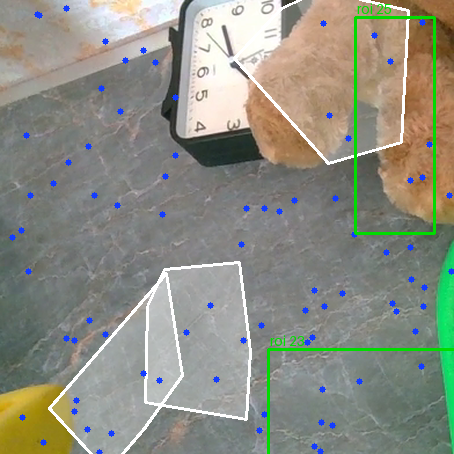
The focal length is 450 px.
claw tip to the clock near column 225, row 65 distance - 32.6 cm
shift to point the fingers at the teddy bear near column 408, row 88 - Right: 6.3 cm, up: 3.5 cm
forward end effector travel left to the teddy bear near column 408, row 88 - 19.8 cm
